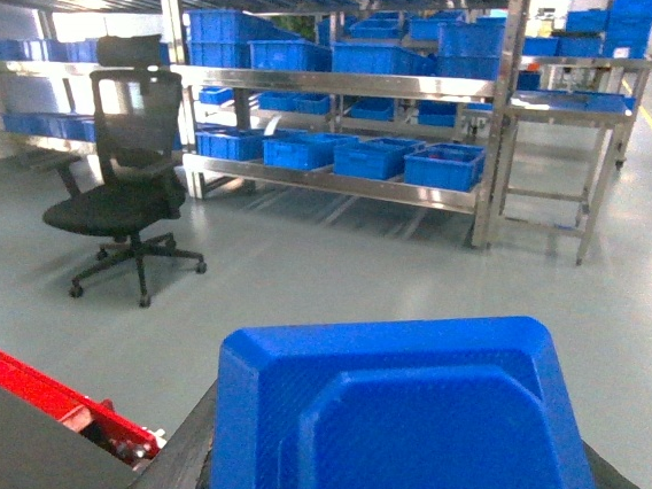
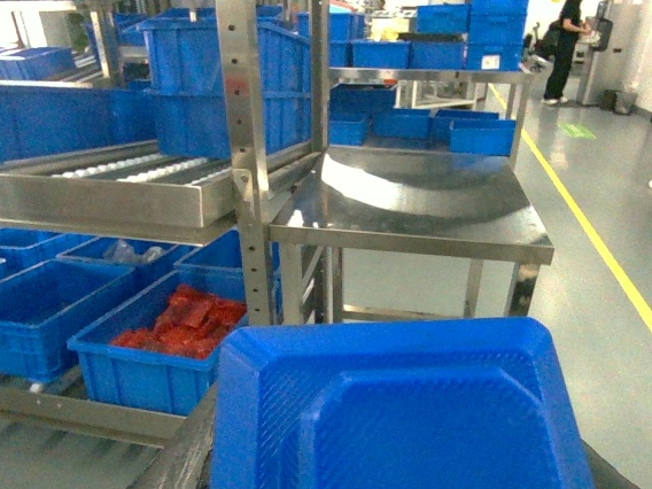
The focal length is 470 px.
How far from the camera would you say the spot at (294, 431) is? 2.5 inches.
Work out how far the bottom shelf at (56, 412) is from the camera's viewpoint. 42.8 inches.
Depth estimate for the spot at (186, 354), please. 44.7 inches.
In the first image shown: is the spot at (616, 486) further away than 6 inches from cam No.
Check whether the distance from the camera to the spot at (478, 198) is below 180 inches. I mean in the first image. Yes.
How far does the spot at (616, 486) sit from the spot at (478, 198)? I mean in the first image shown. 99.2 inches.
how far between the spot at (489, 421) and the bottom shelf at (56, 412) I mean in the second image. 50.3 inches.
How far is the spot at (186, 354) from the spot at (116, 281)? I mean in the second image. 16.0 inches.
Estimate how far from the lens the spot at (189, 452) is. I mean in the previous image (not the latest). 2.6 inches.
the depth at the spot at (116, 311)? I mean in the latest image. 46.4 inches.
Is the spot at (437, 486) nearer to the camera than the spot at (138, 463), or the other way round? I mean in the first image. The spot at (437, 486).
